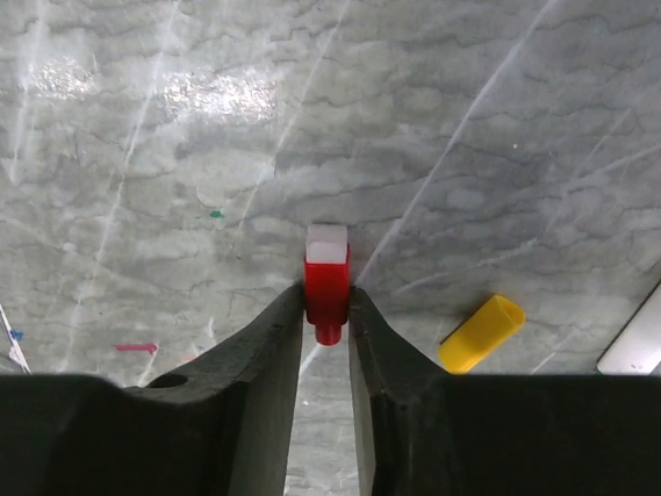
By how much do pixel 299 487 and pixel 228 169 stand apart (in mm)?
168

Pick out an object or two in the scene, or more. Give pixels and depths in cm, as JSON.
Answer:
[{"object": "counter", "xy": [134, 141], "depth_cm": 12.4}, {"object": "red cap", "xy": [327, 280], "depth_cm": 13.7}]

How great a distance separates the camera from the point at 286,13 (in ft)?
0.340

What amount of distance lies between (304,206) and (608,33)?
85 millimetres

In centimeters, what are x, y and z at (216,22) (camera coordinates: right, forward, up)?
(-2.7, 10.6, 5.3)

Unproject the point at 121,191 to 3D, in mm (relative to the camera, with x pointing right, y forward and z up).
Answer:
(-61, 134, 17)

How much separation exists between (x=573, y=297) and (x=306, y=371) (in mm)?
96

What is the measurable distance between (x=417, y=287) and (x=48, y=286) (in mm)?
125

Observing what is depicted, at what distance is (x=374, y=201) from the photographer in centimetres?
13.0

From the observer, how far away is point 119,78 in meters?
0.115

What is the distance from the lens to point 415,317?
0.154 m

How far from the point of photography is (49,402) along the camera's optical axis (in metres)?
0.034

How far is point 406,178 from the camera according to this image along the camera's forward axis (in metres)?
0.125

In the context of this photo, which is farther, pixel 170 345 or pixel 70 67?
pixel 170 345

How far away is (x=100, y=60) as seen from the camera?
113mm

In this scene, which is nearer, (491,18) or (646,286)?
(491,18)

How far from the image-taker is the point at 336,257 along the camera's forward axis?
0.133m

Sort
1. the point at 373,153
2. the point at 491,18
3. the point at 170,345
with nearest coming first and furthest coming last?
1. the point at 491,18
2. the point at 373,153
3. the point at 170,345
